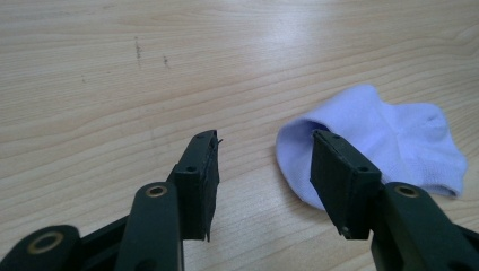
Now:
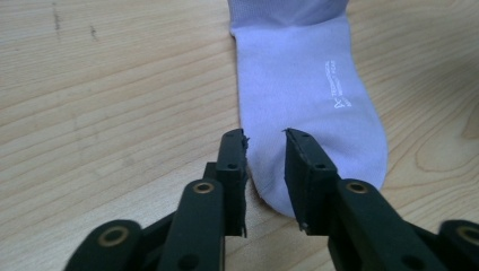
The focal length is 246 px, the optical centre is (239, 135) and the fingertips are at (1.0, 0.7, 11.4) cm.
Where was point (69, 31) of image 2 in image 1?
[147, 59]
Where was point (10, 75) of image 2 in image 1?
[103, 92]
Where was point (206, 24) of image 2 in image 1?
[259, 59]
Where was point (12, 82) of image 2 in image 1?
[105, 98]
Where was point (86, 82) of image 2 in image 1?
[160, 101]
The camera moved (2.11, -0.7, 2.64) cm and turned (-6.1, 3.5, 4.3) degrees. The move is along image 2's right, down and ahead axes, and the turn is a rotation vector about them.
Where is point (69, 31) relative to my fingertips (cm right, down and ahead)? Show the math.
Match in image 1: (147, 59)
Lens distortion: small
With the camera's turn undone = (147, 59) rotated by (6.1, -3.5, -4.3) degrees = (119, 35)
Parallax in x = 119 − 69 = 50 px
Pixels from centre = 119 − 239 = -120 px
Depth = (focal length × move right − pixels from centre × move ahead) ÷ parallax = (246 × 2.11 − (-120) × 2.64) ÷ 50 = (519.06 − (-316.8)) ÷ 50 = 835.86 ÷ 50 = 16.7 cm
Right of the camera ≈ -11.7 cm
Down from the camera ≈ -7.2 cm
From the fingertips = (right, down, depth) − fingertips = (-11.7, -7.2, 16.7) − (1.0, 0.7, 11.4) = (-12.7, -7.9, 5.3) cm
Between the fingers? no
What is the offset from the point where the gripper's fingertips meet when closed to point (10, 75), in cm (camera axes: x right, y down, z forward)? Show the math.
Match in image 1: (103, 92)
Lens distortion: small
With the camera's turn undone = (103, 92) rotated by (6.1, -3.5, -4.3) degrees = (75, 74)
Parallax in x = 75 − 10 = 65 px
Pixels from centre = 75 − 239 = -164 px
Depth = (focal length × move right − pixels from centre × move ahead) ÷ parallax = (246 × 2.11 − (-164) × 2.64) ÷ 65 = (519.06 − (-432.96)) ÷ 65 = 952.02 ÷ 65 = 14.6 cm
Right of the camera = (x − centre x) × depth ÷ focal length = (10 − 239) × 14.6 ÷ 246 = -13.6 cm
Down from the camera = (y − centre y) × depth ÷ focal length = (75 − 135) × 14.6 ÷ 246 = -3.6 cm
From the fingertips = (right, down, depth) − fingertips = (-13.6, -3.6, 14.6) − (1.0, 0.7, 11.4) = (-14.6, -4.3, 3.2) cm
Between the fingers? no
